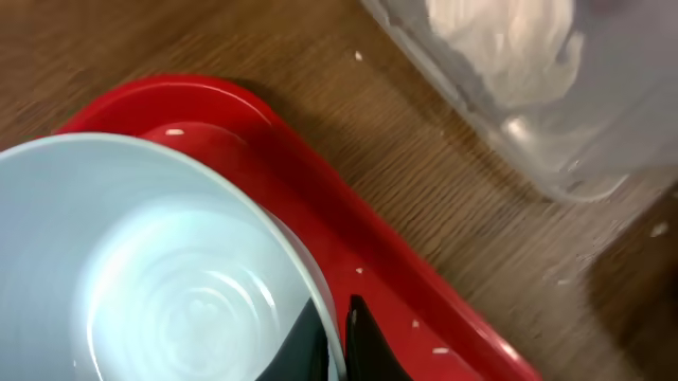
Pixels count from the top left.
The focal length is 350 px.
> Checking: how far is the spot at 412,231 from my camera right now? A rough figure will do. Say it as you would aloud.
Fifteen centimetres
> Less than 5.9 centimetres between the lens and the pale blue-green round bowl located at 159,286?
No
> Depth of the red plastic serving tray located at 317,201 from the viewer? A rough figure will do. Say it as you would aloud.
Fourteen centimetres
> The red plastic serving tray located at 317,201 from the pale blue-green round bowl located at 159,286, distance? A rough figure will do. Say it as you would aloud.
Seven centimetres
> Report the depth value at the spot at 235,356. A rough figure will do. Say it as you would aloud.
Thirteen centimetres
